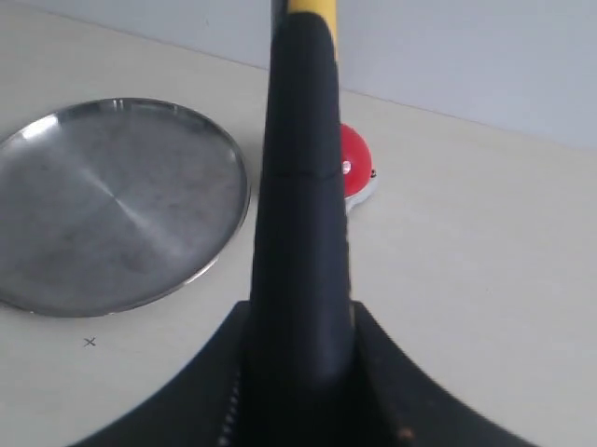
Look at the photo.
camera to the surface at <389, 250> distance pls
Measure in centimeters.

That's 43.1 centimeters.

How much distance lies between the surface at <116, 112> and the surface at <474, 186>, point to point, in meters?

About 0.397 meters.

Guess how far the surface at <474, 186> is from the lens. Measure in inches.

Estimated at 19.3 inches.

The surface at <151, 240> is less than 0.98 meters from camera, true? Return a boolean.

true

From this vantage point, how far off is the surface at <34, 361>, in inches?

13.7 inches from the camera.

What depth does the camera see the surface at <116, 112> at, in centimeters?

About 51.2 centimeters.

